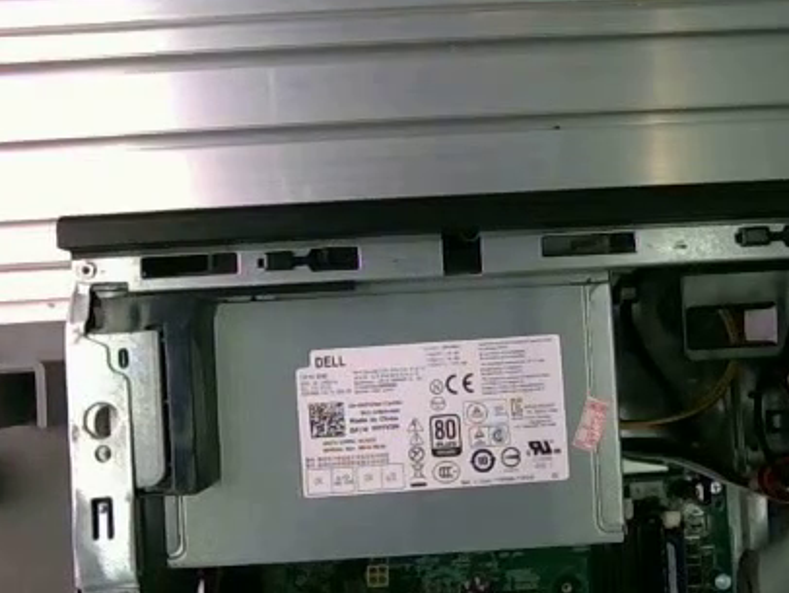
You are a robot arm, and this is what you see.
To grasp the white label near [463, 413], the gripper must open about 41mm.
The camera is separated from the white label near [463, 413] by 223mm.
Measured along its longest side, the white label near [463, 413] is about 76mm.
